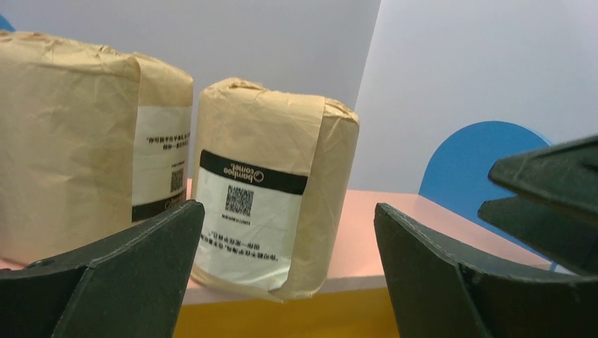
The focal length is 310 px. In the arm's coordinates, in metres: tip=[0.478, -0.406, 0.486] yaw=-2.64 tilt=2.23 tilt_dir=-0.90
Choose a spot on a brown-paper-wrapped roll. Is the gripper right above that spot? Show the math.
Brown-paper-wrapped roll: pixel (277, 137)
Where the gripper would land: (286, 207)
Gap right in the image ~ -0.012 m
Gap up in the image ~ 0.005 m
Image right, in the arm's axes = (cos(yaw), sin(yaw)) = (cos(-2.64), sin(-2.64)) = (-0.877, -0.481)
Image up, in the arm's axes = (-sin(yaw), cos(yaw)) = (0.481, -0.877)
Move = gap right * image right + gap up * image up = -0.012 * (-0.877, -0.481) + 0.005 * (0.481, -0.877) = (0.013, 0.001) m
Goal = tip + move = (0.478, -0.406) + (0.013, 0.001) = (0.491, -0.405) m
Distance to move = sqrt(0.013**2 + 0.001**2) = 0.013 m
Lined up (within 0.02 m)? 0.013 < 0.02, so yes
